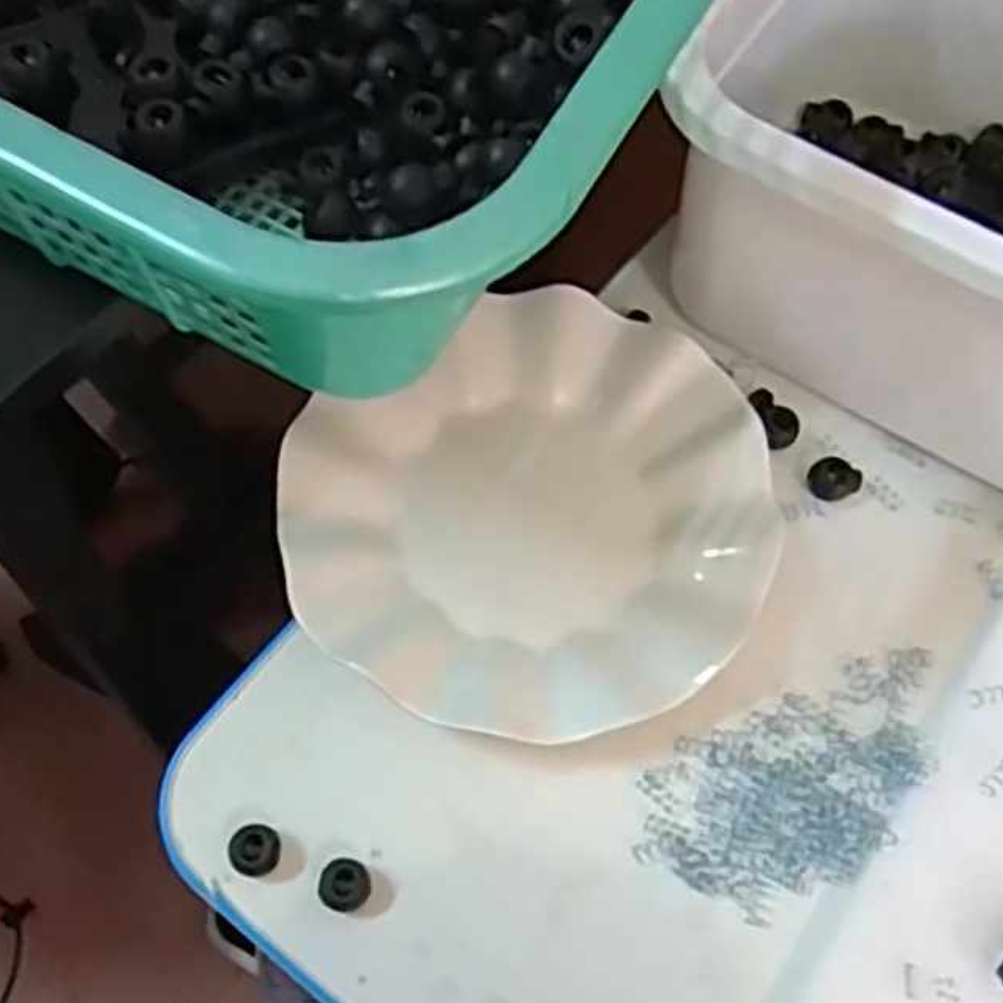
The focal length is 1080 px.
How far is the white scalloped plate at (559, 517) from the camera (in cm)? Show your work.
Edge pixels: (277, 514), (782, 517)
Physical size ≈ 19.3 cm
Size in the image = sqrt((782 - 277)^2 + (517 - 514)^2) = 505 px
Distance from the camera = focal length * physical size / size in the image = 1080 * 19.3 / 505 = 41.3 cm
